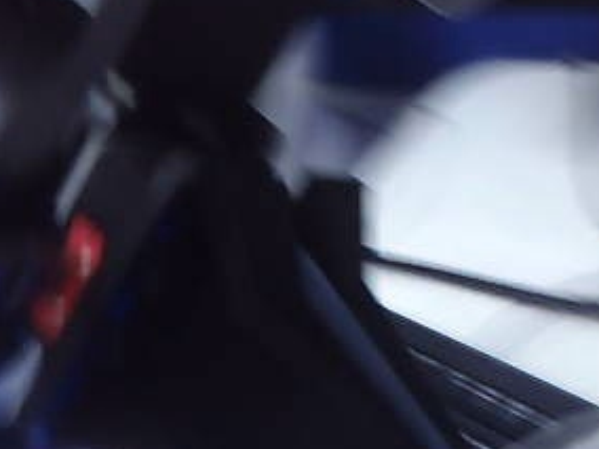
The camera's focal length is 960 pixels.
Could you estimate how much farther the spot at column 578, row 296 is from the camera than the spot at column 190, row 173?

Depth difference is 342 millimetres.

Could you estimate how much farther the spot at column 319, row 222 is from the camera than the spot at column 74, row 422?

Depth difference is 28 millimetres.

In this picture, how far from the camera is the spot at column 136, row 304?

I'd say 164 millimetres.

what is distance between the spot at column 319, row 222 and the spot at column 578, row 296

Just about 335 millimetres.

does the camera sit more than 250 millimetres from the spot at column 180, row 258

No.

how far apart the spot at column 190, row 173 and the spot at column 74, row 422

It comes to 51 millimetres.

